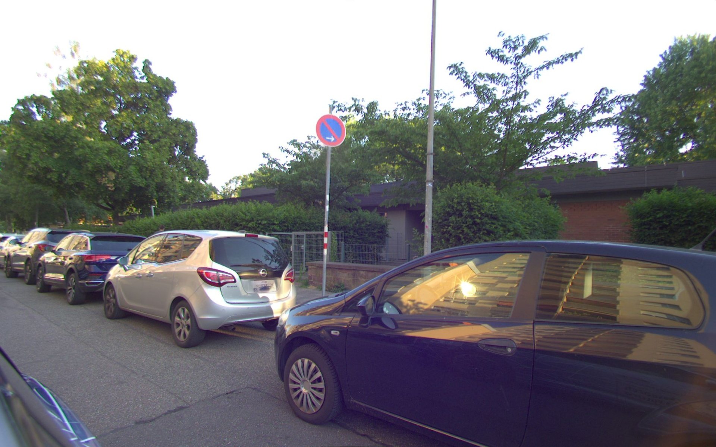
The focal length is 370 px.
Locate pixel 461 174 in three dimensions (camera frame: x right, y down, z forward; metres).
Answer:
(3.16, -1.36, 10.81)

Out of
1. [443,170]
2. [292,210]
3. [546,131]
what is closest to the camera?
[546,131]

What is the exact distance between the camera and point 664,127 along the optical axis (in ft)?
121

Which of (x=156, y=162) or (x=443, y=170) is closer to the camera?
(x=443, y=170)

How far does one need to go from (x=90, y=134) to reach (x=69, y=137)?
409 cm

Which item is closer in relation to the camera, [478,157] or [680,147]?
[478,157]

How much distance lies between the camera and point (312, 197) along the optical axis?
51.8ft

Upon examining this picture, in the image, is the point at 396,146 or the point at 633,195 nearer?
the point at 396,146

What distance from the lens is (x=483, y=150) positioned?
32.0ft

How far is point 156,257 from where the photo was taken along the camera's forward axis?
5758 millimetres

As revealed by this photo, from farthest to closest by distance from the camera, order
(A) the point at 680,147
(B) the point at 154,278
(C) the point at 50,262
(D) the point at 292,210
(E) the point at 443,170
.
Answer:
(A) the point at 680,147 → (D) the point at 292,210 → (E) the point at 443,170 → (C) the point at 50,262 → (B) the point at 154,278

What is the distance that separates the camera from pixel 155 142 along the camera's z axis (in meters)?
25.2

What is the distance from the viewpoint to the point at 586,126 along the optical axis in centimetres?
979

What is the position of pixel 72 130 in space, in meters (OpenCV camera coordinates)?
(-15.45, -4.91, 20.53)

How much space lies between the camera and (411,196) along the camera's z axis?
1384 cm

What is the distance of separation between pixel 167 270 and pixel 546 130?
10.9 metres

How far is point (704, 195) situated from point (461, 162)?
7055 mm

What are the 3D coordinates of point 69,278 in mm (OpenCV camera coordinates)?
(-6043, 1158, 7935)

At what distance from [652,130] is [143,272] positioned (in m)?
47.2

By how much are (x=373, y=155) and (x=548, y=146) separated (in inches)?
192

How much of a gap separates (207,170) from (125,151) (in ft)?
19.0

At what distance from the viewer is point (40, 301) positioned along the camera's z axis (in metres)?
8.28

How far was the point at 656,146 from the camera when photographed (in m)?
37.4
